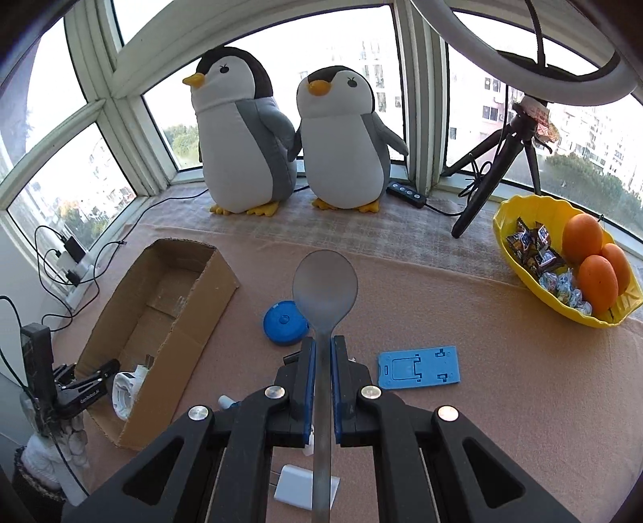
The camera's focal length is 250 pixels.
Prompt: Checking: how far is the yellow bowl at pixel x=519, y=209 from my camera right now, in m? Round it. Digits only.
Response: 0.26

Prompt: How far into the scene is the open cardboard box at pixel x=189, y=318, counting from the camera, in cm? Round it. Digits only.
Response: 23

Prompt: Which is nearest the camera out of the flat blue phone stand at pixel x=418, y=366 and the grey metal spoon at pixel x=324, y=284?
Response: grey metal spoon

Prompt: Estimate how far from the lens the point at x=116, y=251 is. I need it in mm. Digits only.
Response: 469

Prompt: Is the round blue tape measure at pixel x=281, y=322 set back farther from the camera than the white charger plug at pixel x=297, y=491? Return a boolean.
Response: True

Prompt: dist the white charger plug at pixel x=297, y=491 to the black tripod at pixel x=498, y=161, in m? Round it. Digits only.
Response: 0.39

